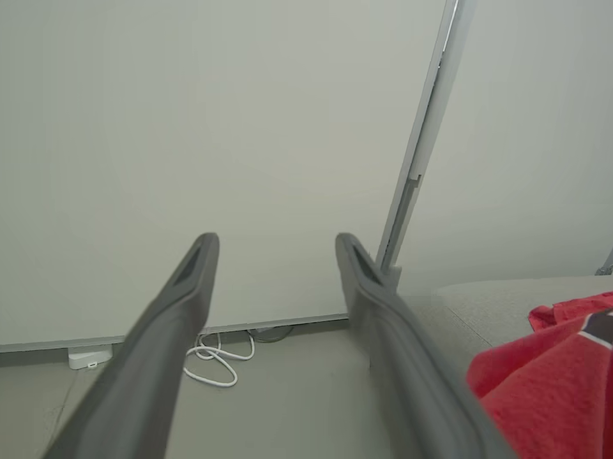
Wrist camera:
Along the camera's viewing axis, point (489, 294) is 59 cm out.
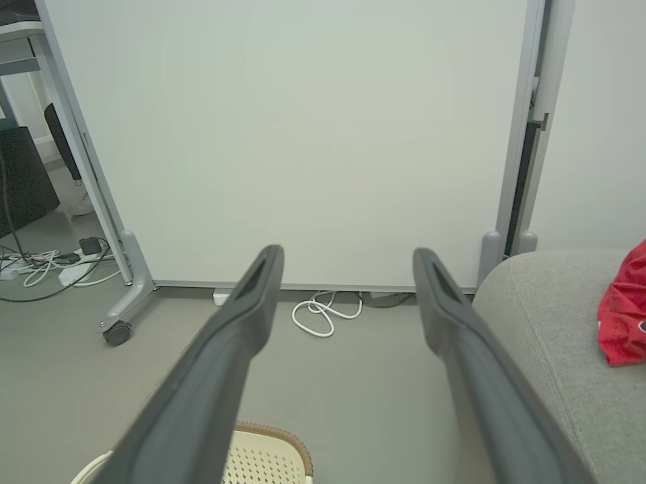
Along the camera's viewing axis, point (618, 416) is 23 cm out.
